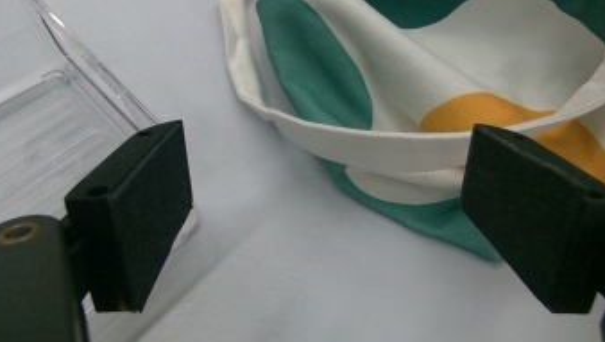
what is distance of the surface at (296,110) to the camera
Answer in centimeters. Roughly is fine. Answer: 22
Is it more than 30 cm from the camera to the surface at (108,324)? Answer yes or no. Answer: No
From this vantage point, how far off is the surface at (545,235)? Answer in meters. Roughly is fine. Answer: 0.08
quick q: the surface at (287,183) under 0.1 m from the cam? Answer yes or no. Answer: No
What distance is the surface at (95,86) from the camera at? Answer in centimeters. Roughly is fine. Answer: 25
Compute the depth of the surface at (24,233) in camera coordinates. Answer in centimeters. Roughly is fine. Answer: 7
